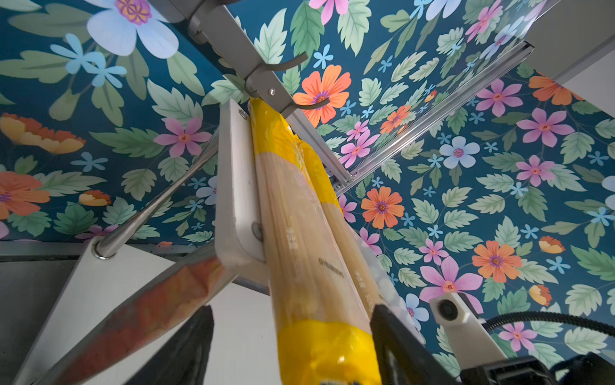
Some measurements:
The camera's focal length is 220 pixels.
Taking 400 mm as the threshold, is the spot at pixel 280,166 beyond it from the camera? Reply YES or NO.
NO
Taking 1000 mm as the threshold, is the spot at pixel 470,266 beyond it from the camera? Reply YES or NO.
NO
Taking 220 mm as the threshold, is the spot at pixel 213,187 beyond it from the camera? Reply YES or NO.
YES
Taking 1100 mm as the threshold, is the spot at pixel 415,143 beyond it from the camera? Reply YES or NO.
NO
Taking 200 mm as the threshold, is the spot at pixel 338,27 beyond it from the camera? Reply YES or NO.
YES
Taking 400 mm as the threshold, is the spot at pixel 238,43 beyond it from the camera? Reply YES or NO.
NO
